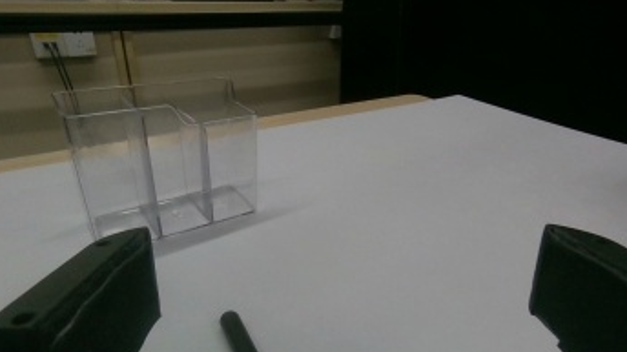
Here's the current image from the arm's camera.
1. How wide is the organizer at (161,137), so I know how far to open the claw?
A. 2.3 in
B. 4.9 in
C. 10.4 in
B
